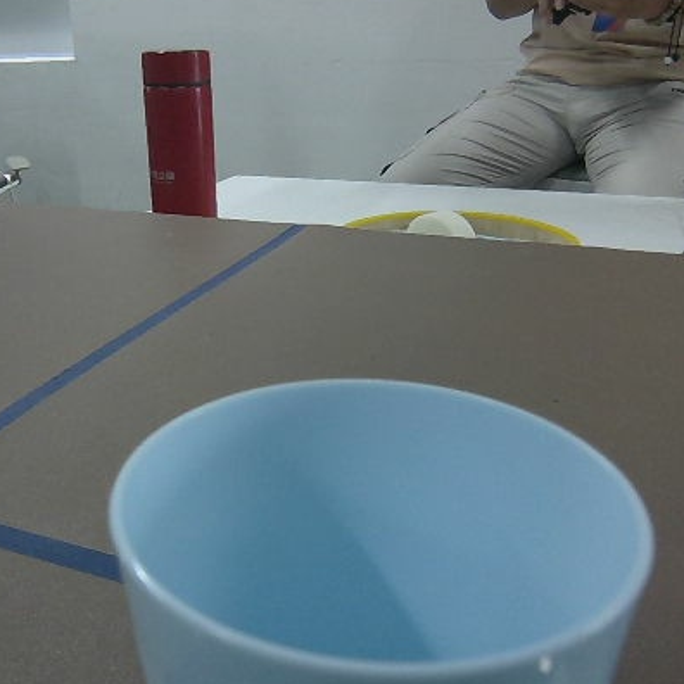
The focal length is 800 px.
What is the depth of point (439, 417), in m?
0.147
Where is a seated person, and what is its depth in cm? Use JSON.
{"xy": [605, 73], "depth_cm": 138.7}
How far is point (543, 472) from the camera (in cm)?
13.5
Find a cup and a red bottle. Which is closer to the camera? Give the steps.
Cup: pixel (379, 557), depth: about 15.6 cm
Red bottle: pixel (175, 132), depth: about 74.2 cm
Depths: 15.6 < 74.2
Closer: cup
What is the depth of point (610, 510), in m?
0.119
